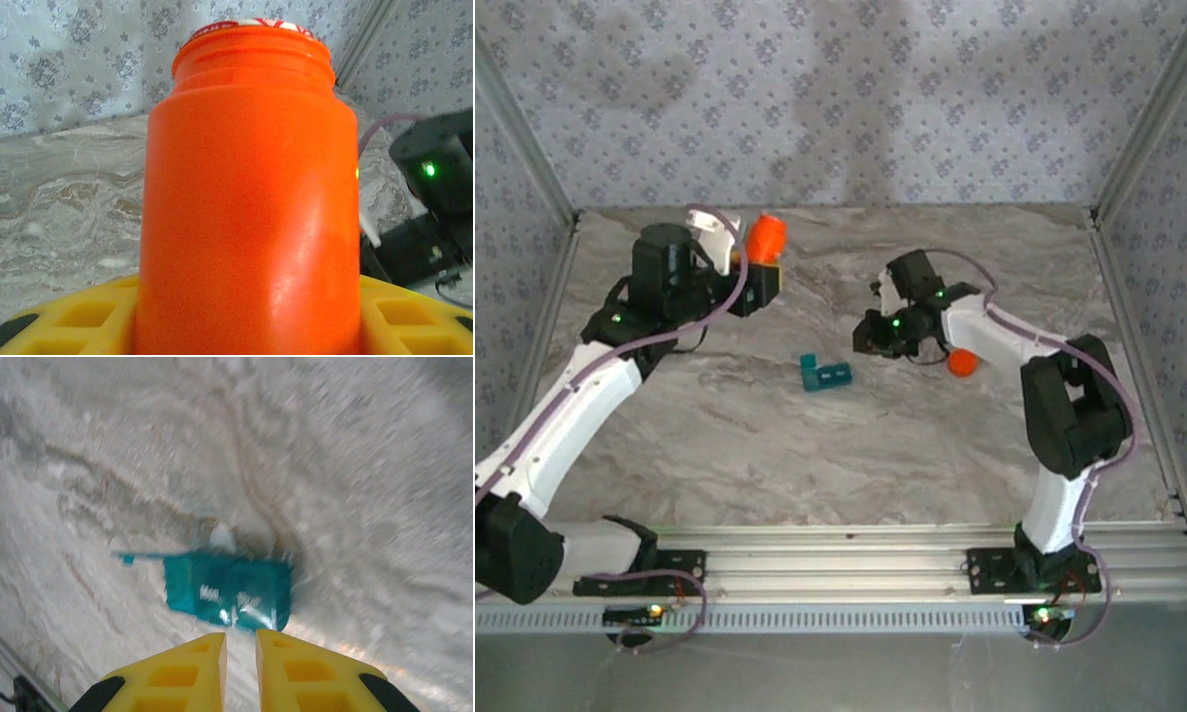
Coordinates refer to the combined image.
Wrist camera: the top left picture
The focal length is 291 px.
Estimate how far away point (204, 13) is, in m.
0.476
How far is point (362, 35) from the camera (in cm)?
73.8
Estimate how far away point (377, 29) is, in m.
0.717
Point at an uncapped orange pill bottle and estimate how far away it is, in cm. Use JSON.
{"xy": [248, 185], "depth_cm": 5.4}
